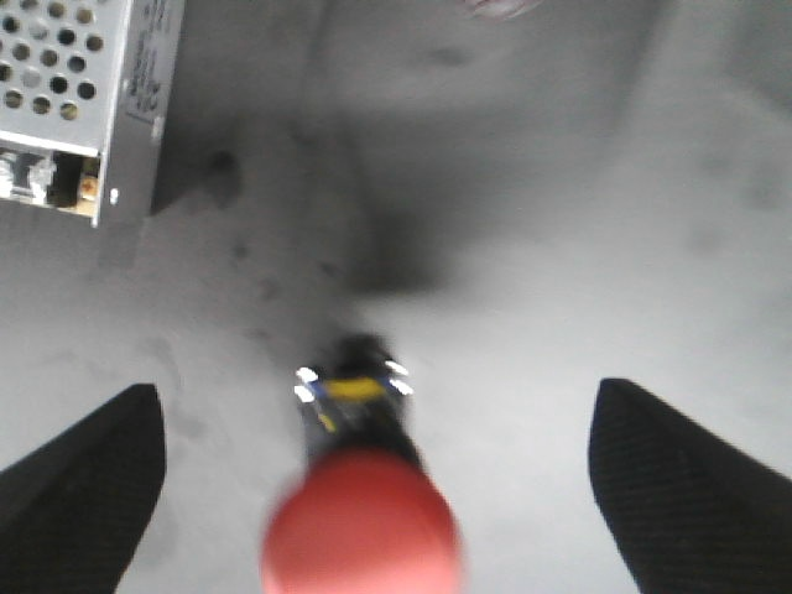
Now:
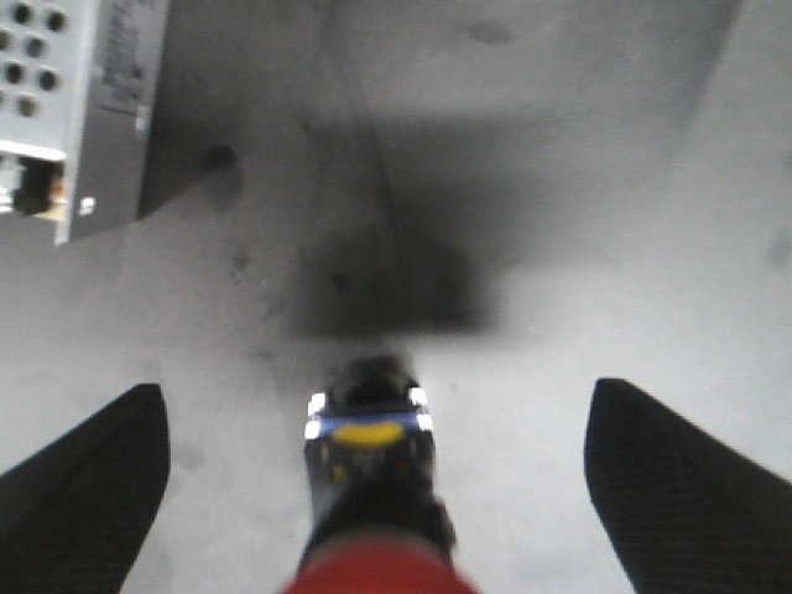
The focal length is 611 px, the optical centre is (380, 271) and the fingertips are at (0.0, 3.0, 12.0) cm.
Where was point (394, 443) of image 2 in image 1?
[377, 402]
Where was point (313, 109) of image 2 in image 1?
[302, 121]
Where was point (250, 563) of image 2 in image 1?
[247, 526]
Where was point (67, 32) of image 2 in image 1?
[103, 52]
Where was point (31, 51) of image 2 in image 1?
[73, 67]
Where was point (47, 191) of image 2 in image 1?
[77, 187]
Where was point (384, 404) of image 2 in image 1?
[367, 374]
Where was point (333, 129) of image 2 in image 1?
[319, 137]
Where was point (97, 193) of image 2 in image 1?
[121, 186]
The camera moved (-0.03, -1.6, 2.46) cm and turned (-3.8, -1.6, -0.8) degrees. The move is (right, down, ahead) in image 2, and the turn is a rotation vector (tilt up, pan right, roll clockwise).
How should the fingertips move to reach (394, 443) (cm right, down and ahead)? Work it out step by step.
Match in image 1: (377, 402)
Lens distortion: small
Without the rotation = (377, 402) rotated by (3.8, 1.6, 0.8) degrees = (392, 360)
Shift in y = 360 - 443 = -83 px
Pixels from centre = 360 - 271 = 89 px
Depth = (focal length · move down - pixels from centre · move ahead) / shift = (611 · (-1.6) - 89 · 2.46) / (-83) = (-977.6 - 218.94) / (-83) = -1196.54 / (-83) = 14.4 cm
Right of the camera = (x - centre x) · depth / focal length = (394 - 380) · 14.4 / 611 = 0.3 cm
Down from the camera = (y - centre y) · depth / focal length = (443 - 271) · 14.4 / 611 = 4.1 cm
From the fingertips = (right, down, depth) - fingertips = (0.3, 4.1, 14.4) - (0.0, 3.0, 12.0) = (0.3, 1.1, 2.4) cm
Is that point where the fingertips would close? no
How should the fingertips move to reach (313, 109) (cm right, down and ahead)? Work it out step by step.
Match in image 1: (302, 121)
Lens distortion: small
Without the rotation = (302, 121) rotated by (3.8, 1.6, 0.8) degrees = (320, 77)
Shift in y = 77 - 109 = -32 px
Pixels from centre = 77 - 271 = -194 px
Depth = (focal length · move down - pixels from centre · move ahead) / shift = (611 · (-1.6) - (-194) · 2.46) / (-32) = (-977.6 - (-477.24)) / (-32) = -500.36 / (-32) = 15.6 cm
Right of the camera = (x - centre x) · depth / focal length = (313 - 380) · 15.6 / 611 = -1.7 cm
Down from the camera = (y - centre y) · depth / focal length = (109 - 271) · 15.6 / 611 = -4.1 cm
From the fingertips = (right, down, depth) - fingertips = (-1.7, -4.1, 15.6) - (0.0, 3.0, 12.0) = (-1.7, -7.1, 3.6) cm
Is that point where the fingertips would close? no
